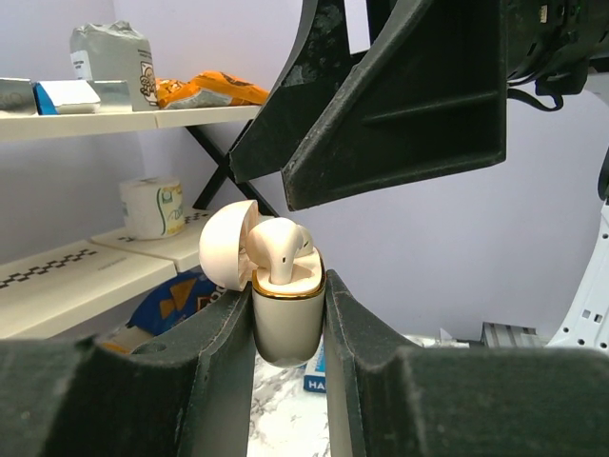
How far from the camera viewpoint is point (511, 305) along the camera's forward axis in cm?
70.4

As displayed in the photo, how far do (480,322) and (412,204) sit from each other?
27.3 centimetres

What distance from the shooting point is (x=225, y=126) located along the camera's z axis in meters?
0.74

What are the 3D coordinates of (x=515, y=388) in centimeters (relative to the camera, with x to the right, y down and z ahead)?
(1.8, 1.3, 3.2)

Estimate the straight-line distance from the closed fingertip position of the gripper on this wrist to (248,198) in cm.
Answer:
62.3

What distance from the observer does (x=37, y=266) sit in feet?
1.79

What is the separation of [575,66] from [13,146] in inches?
28.37

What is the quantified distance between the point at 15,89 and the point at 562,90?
47.7 cm

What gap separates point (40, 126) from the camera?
0.36m

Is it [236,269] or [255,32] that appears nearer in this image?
[236,269]

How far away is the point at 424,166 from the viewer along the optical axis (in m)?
0.14

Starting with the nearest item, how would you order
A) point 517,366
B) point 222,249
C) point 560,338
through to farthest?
point 517,366, point 222,249, point 560,338

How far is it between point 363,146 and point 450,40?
0.157ft

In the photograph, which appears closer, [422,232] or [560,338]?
[560,338]

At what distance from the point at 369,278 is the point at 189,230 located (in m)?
0.37

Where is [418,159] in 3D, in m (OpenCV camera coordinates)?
(0.041, -0.027, 0.136)

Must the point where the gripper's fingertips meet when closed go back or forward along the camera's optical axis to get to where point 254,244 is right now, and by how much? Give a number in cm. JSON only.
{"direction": "back", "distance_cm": 3.6}

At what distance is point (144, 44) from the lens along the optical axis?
555 millimetres

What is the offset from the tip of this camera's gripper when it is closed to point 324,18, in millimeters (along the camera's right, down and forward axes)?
(15, -125, 35)

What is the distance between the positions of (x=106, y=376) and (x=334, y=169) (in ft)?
0.34

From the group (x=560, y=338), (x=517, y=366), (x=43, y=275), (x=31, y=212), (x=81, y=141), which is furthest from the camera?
(x=81, y=141)

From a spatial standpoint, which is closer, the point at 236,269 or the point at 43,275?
the point at 236,269

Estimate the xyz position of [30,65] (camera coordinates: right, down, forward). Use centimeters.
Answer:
(-44.7, -27.1, 59.6)

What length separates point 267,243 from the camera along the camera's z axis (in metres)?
0.11

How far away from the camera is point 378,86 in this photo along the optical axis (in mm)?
124

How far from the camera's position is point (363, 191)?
13.2 cm

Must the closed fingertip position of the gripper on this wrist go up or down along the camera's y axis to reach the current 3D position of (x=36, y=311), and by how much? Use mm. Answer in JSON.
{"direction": "down", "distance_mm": 69}
